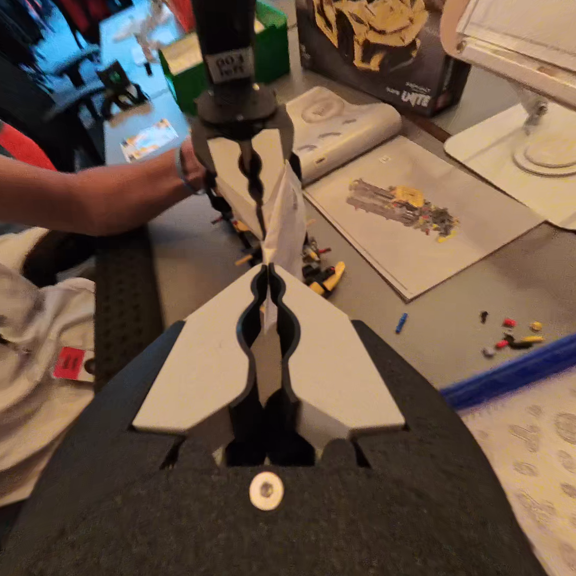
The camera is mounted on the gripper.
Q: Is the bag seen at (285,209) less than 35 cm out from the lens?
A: yes
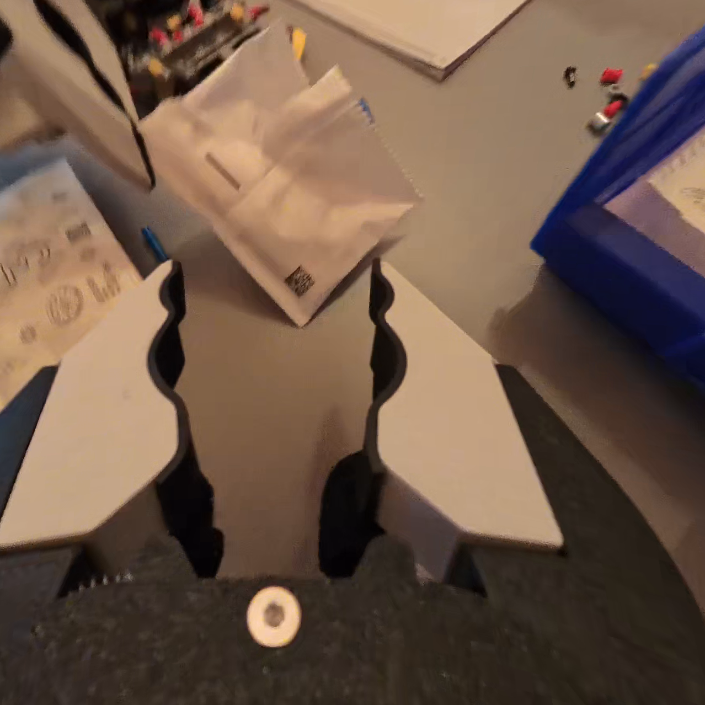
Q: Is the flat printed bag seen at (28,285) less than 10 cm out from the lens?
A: no
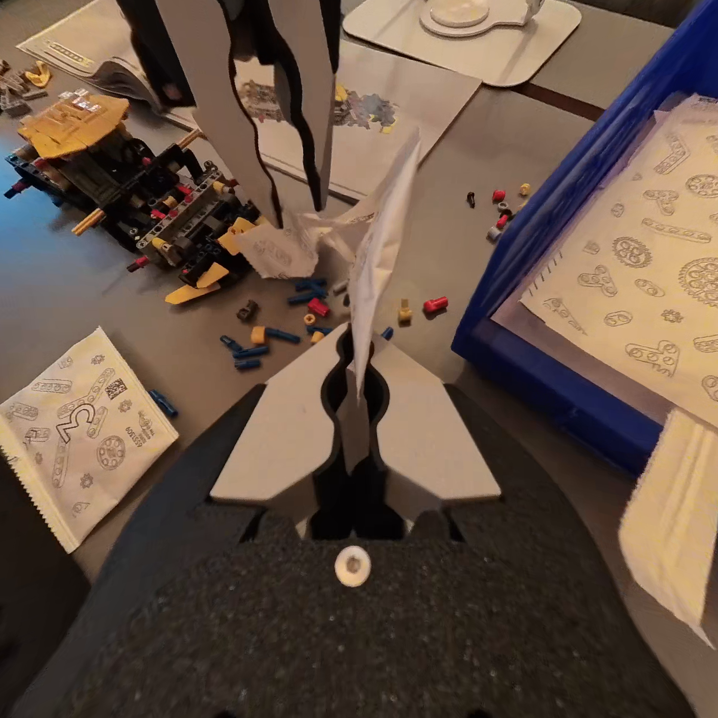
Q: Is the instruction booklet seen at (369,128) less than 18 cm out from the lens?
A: no
